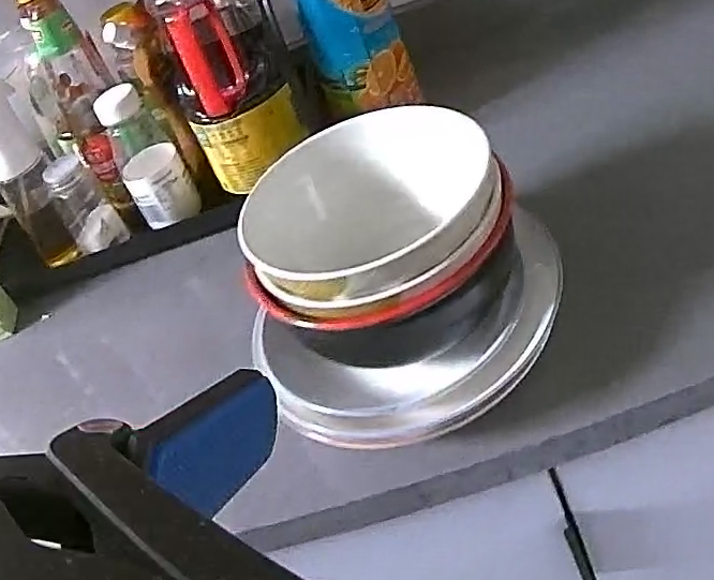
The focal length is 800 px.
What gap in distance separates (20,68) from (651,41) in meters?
0.61

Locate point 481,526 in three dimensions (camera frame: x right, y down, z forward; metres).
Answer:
(0.079, 0.162, 0.513)

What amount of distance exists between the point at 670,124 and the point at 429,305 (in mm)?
311

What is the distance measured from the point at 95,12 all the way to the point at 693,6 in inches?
24.45

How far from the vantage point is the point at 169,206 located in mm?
686

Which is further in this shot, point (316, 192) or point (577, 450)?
point (316, 192)

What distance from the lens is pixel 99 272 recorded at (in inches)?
28.30

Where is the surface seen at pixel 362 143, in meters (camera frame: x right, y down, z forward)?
(0.003, -0.095, 0.506)

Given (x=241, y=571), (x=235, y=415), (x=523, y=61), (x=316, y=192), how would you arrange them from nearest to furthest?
(x=241, y=571) → (x=235, y=415) → (x=316, y=192) → (x=523, y=61)

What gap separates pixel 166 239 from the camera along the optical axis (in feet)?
2.29

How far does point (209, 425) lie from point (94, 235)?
620 mm

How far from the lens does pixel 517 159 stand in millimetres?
623

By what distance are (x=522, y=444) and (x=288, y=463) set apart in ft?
0.49

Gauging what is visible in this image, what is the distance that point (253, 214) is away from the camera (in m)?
0.47

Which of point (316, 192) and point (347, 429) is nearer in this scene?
point (347, 429)

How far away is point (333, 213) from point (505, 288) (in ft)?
0.41

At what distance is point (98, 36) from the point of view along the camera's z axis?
0.77 m

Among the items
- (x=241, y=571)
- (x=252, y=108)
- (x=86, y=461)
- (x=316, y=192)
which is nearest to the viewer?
(x=241, y=571)

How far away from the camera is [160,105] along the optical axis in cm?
66.5

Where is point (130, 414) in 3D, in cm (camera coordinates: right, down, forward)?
(-17.5, 9.6, 57.7)

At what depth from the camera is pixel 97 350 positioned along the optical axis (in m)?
0.65

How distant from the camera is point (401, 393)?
0.45m

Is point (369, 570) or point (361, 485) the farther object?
point (369, 570)
